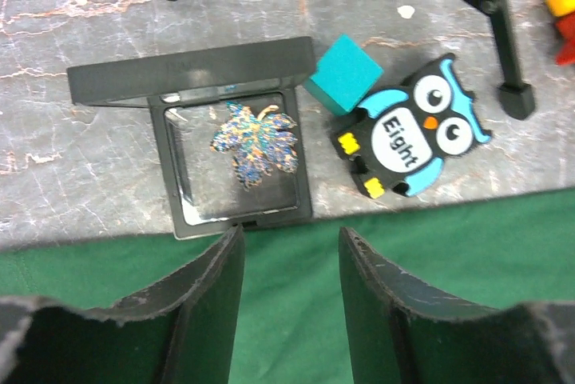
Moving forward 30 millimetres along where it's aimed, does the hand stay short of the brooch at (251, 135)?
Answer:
Yes.
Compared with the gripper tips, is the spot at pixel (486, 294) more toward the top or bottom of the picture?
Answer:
Bottom.
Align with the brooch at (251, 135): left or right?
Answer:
Left.
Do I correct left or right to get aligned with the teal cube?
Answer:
Right.
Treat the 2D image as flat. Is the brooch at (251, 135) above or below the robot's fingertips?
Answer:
Above.
